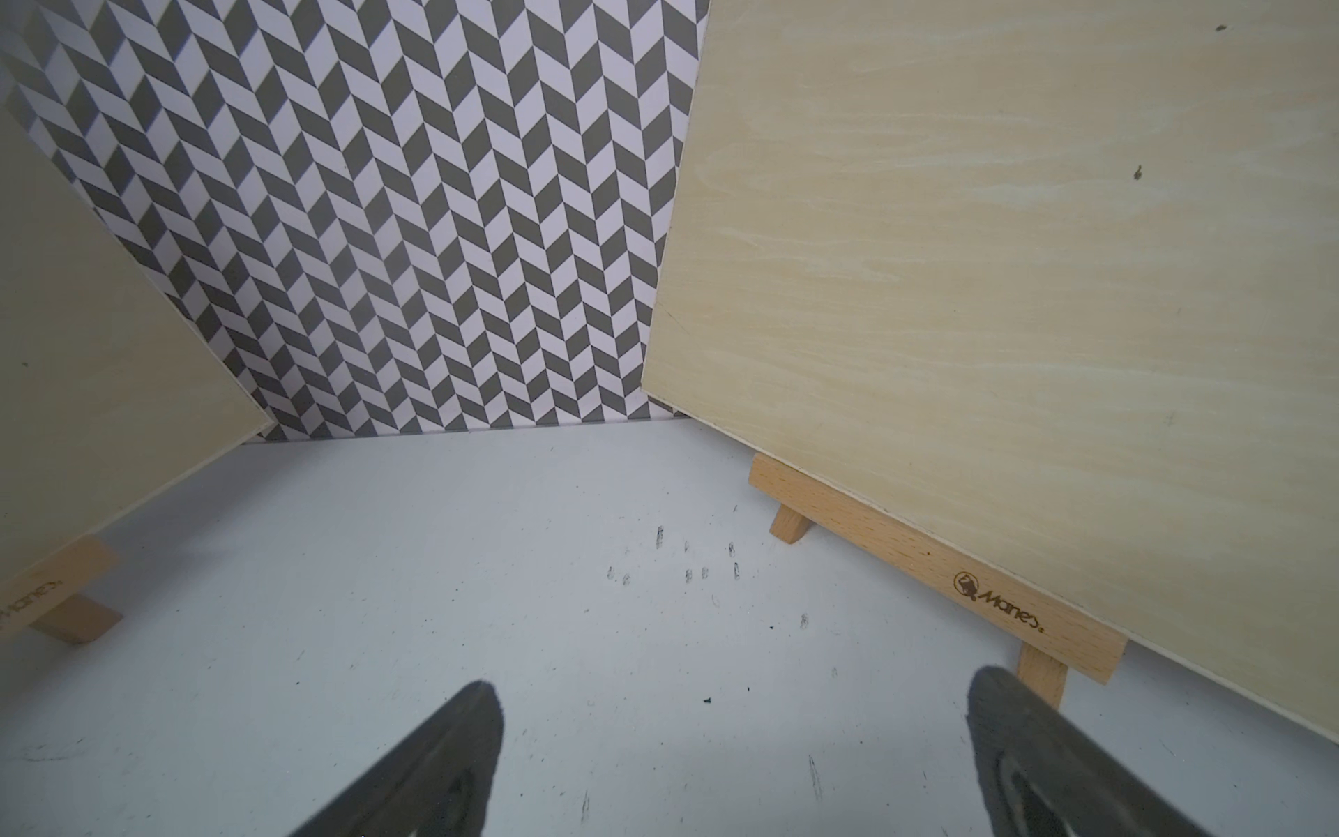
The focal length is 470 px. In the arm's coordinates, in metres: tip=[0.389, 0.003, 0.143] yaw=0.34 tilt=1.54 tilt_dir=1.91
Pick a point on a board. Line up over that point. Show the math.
Board: at (997, 298)
Where the gripper would land: below the picture
Error right in the picture ≈ 0.134 m
Error up in the picture ≈ 0.155 m
Picture right, in the arm's axes = (cos(yaw), sin(yaw)) = (cos(0.34), sin(0.34)) = (0.943, 0.333)
Picture up, in the arm's axes = (-sin(yaw), cos(yaw)) = (-0.333, 0.943)
Move = error right × picture right + error up × picture up = 0.134 × (0.943, 0.333) + 0.155 × (-0.333, 0.943) = (0.075, 0.191) m
New position = tip + move = (0.389, 0.003) + (0.075, 0.191) = (0.464, 0.194) m
Length of the move = √(0.075² + 0.191²) = 0.205 m
Already lined up (within 0.02 m)? 0.205 ≥ 0.02, so no
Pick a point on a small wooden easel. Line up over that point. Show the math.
Small wooden easel: at (1067, 640)
Where the gripper would land: below the picture
Error right in the picture ≈ 0.154 m
Error up in the picture ≈ 0.080 m
Picture right, in the arm's axes = (cos(yaw), sin(yaw)) = (cos(0.34), sin(0.34)) = (0.943, 0.333)
Picture up, in the arm's axes = (-sin(yaw), cos(yaw)) = (-0.333, 0.943)
Move = error right × picture right + error up × picture up = 0.154 × (0.943, 0.333) + 0.080 × (-0.333, 0.943) = (0.119, 0.127) m
New position = tip + move = (0.389, 0.003) + (0.119, 0.127) = (0.508, 0.130) m
Length of the move = √(0.119² + 0.127²) = 0.174 m
Already lined up (within 0.02 m)? 0.174 ≥ 0.02, so no
